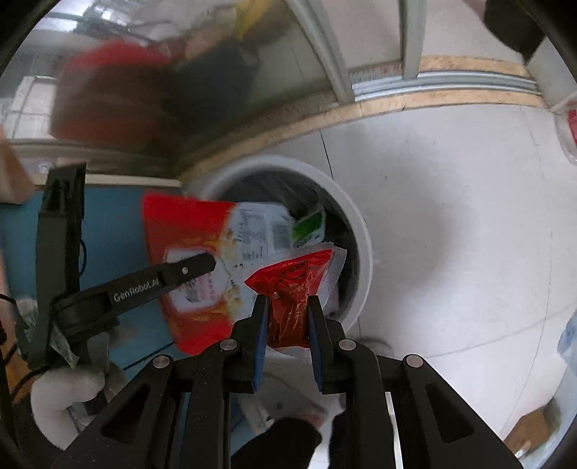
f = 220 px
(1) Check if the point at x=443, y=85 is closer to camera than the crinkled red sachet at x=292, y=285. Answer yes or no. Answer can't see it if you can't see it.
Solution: no
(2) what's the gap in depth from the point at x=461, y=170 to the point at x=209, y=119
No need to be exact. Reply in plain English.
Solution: It's 8 centimeters deeper.
